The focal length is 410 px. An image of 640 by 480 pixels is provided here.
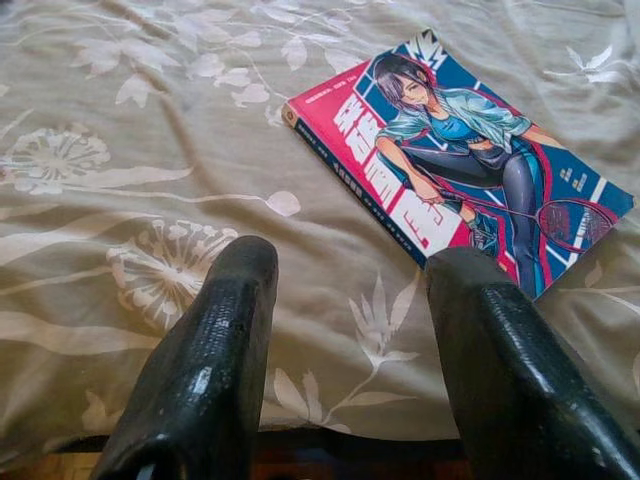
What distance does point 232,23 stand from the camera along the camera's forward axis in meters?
0.32

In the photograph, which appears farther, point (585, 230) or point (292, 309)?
point (585, 230)

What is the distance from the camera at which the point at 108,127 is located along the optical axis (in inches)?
10.35

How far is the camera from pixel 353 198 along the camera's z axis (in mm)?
261

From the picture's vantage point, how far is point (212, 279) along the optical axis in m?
0.08

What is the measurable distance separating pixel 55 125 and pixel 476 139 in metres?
0.28

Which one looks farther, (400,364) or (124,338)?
(400,364)

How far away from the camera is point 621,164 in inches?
12.07

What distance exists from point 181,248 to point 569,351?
0.688 feet

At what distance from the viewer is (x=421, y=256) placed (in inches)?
9.54

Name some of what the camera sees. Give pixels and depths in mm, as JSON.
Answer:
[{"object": "book", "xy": [460, 169], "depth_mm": 271}]

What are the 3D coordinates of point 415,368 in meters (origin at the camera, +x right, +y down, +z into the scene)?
(0.054, 0.076, 0.239)

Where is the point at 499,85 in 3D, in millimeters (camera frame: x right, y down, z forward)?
(145, -129, 330)

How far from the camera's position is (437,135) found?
0.28 m

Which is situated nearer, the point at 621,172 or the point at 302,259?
the point at 302,259

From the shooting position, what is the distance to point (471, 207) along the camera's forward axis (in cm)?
25.9

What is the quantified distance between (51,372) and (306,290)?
0.14 m

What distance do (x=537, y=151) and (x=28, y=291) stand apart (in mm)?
330
